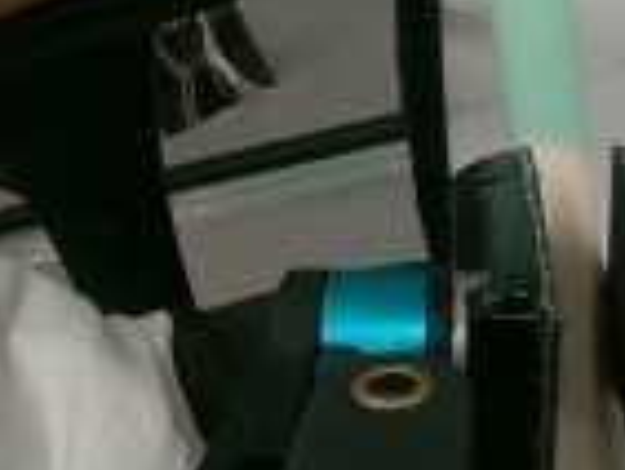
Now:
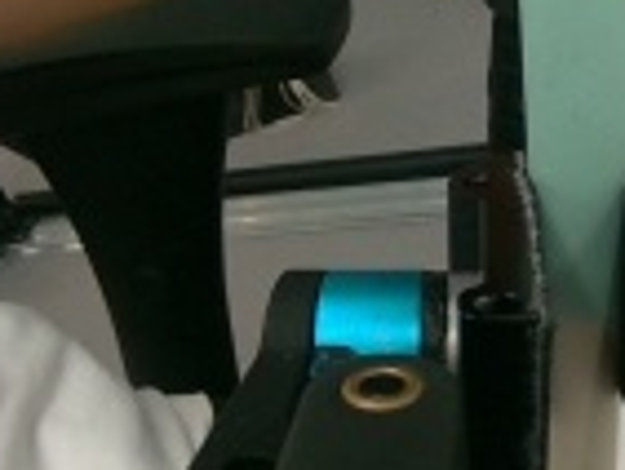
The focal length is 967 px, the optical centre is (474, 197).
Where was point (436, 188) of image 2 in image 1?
[377, 156]
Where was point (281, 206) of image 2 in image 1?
[230, 193]
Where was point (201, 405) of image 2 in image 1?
[161, 319]
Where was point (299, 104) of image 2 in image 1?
[235, 93]
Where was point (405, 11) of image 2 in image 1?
out of view
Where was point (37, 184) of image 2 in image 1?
out of view
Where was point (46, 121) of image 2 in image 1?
out of view
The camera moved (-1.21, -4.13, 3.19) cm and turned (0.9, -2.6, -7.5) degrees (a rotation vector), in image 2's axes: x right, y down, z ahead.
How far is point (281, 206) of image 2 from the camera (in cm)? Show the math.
In image 1: (230, 193)
Lens distortion: small
With the camera's turn undone = (230, 193) rotated by (-0.9, 2.6, 7.5) degrees = (278, 179)
Parallax in y = 179 - 206 = -27 px
Pixels from centre = 179 - 197 = -18 px
Depth = (focal length * move down - pixels from centre * move ahead) / parallax = (967 * (-4.13) - (-18) * 3.19) / (-27) = (-3993.71 - (-57.42)) / (-27) = -3936.29 / (-27) = 145.8 cm
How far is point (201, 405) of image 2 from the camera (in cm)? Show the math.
In image 1: (161, 319)
Lens distortion: small
With the camera's turn undone = (161, 319) rotated by (-0.9, 2.6, 7.5) degrees = (194, 294)
Parallax in y = 294 - 405 = -111 px
Pixels from centre = 294 - 197 = 97 px
Depth = (focal length * move down - pixels from centre * move ahead) / parallax = (967 * (-4.13) - 97 * 3.19) / (-111) = (-3993.71 - 309.43) / (-111) = -4303.14 / (-111) = 38.8 cm
